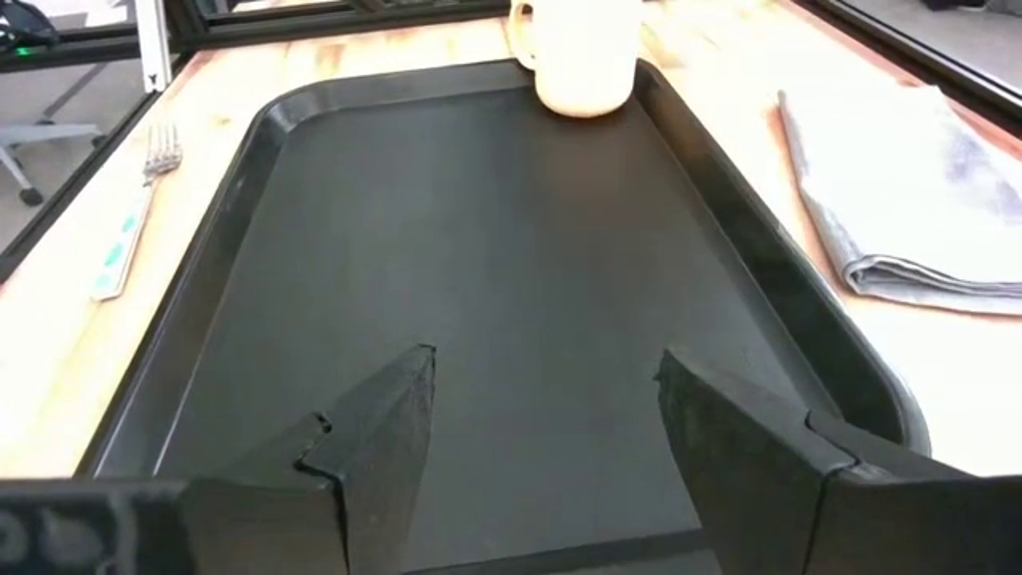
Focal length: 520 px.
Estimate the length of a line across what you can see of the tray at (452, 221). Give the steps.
Physical size: about 35.2 cm
Edge pixels: (155, 317), (843, 317)
Size in the image = 843 - 155 = 688 px
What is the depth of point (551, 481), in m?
0.22
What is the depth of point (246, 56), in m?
0.61
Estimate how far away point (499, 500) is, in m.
0.22
